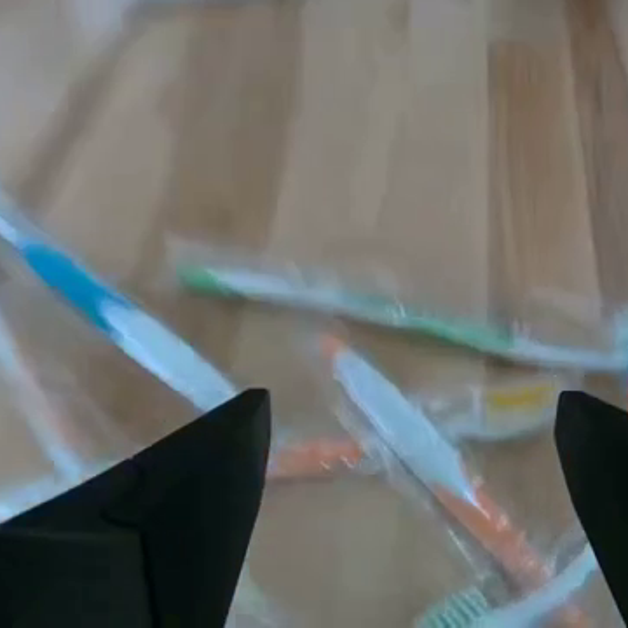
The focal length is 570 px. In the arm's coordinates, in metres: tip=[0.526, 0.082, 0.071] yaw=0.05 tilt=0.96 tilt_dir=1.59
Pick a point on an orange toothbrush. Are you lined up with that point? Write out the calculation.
Orange toothbrush: at (412, 435)
Where the gripper would land if it went straight down: (384, 516)
Gap right in the picture ≈ 0.009 m
Gap up in the picture ≈ 0.025 m
Picture right, in the arm's axes = (cos(yaw), sin(yaw)) = (cos(0.05), sin(0.05)) = (0.999, 0.050)
Picture up, in the arm's axes = (-sin(yaw), cos(yaw)) = (-0.050, 0.999)
Move = gap right × picture right + gap up × picture up = 0.009 × (0.999, 0.050) + 0.025 × (-0.050, 0.999) = (0.008, 0.025) m
Goal = tip + move = (0.526, 0.082) + (0.008, 0.025) = (0.534, 0.107) m
Distance to move = √(0.008² + 0.025²) = 0.026 m
Lined up (within 0.02 m)? 0.026 ≥ 0.02, so no
